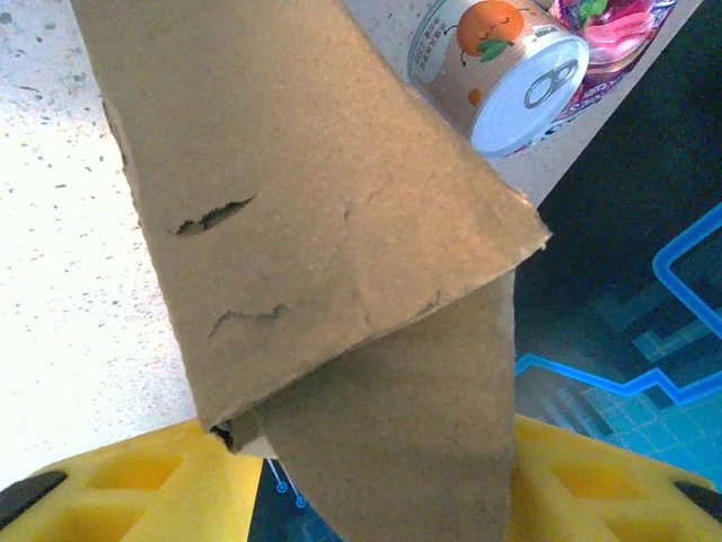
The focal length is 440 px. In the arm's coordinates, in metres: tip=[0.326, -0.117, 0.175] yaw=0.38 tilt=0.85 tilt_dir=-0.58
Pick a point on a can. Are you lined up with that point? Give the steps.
Can: pixel (494, 64)
Spot straight below the gripper: (112, 13)
Error right in the image ≈ 0.144 m
Error up in the image ≈ -0.050 m
Image right, in the arm's axes = (cos(yaw), sin(yaw)) = (cos(0.38), sin(0.38)) = (0.929, 0.371)
Image up, in the arm's axes = (-sin(yaw), cos(yaw)) = (-0.371, 0.929)
Move = error right · image right + error up · image up = 0.144 · (0.929, 0.371) + (-0.050) · (-0.371, 0.929) = (0.152, 0.007) m
New position = tip + move = (0.326, -0.117) + (0.152, 0.007) = (0.478, -0.110) m
Length of the move = √(0.152² + 0.007²) = 0.152 m
Lined up (within 0.02 m)? 0.152 ≥ 0.02, so no
